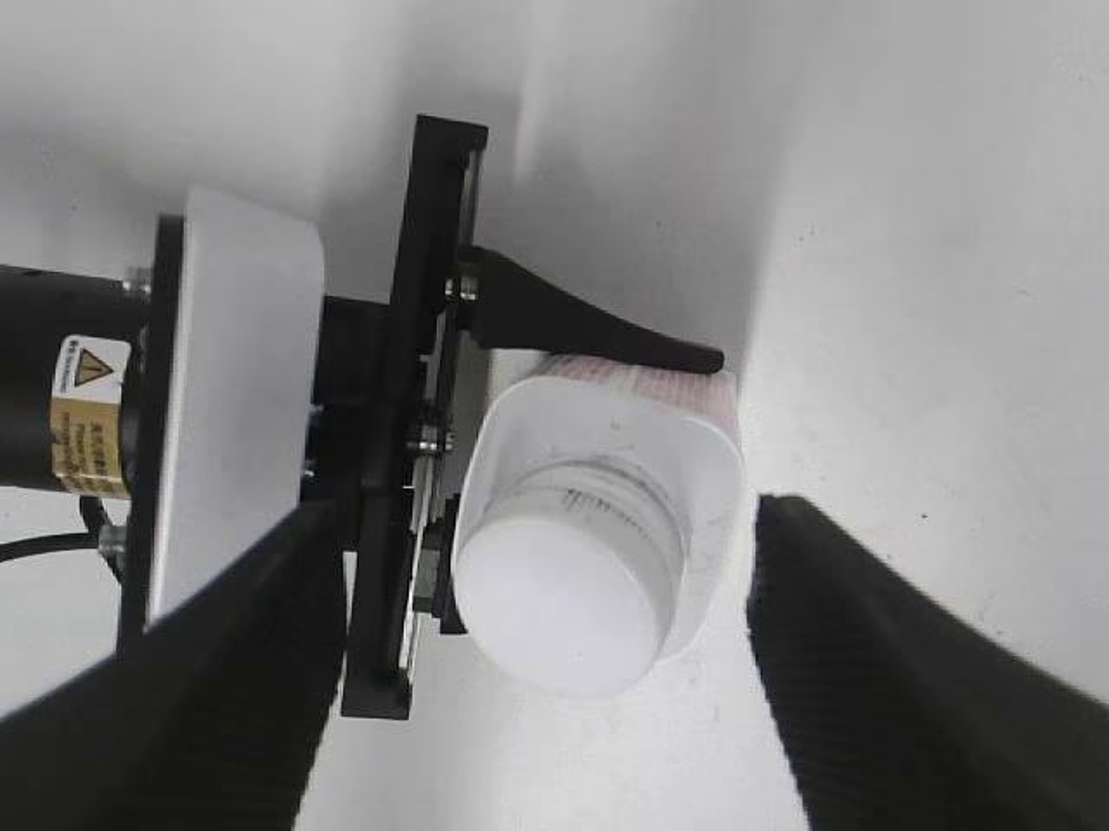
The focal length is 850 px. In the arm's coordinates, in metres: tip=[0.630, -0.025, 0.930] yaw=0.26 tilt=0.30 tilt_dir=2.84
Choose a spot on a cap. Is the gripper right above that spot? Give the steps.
Cap: pixel (570, 599)
Spot straight below the gripper: (586, 494)
Error right in the picture ≈ -0.001 m
Error up in the picture ≈ -0.017 m
Picture right, in the arm's axes = (cos(yaw), sin(yaw)) = (cos(0.26), sin(0.26)) = (0.966, 0.257)
Picture up, in the arm's axes = (-sin(yaw), cos(yaw)) = (-0.257, 0.966)
Move = error right * picture right + error up * picture up = -0.001 * (0.966, 0.257) + (-0.017) * (-0.257, 0.966) = (0.003, -0.017) m
Goal = tip + move = (0.630, -0.025) + (0.003, -0.017) = (0.633, -0.042) m
Length of the move = sqrt(0.003^2 + (-0.017)^2) = 0.017 m
Lined up (within 0.02 m)? 0.017 < 0.02, so yes
